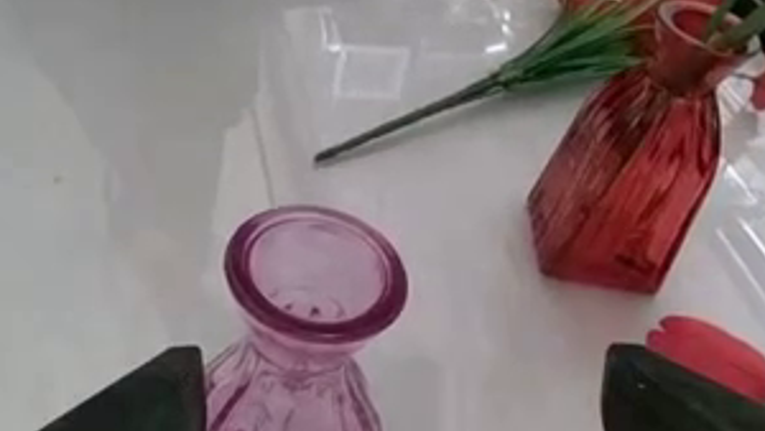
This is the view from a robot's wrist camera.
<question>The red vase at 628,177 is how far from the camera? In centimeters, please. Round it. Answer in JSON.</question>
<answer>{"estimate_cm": 31}</answer>
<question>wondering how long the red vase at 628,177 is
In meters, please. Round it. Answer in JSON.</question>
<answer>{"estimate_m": 0.12}</answer>
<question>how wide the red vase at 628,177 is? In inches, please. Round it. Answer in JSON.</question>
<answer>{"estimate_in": 2}</answer>
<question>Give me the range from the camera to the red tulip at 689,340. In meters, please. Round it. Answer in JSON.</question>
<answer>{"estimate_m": 0.32}</answer>
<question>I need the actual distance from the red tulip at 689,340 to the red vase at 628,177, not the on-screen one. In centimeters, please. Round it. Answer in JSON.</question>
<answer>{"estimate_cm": 7}</answer>
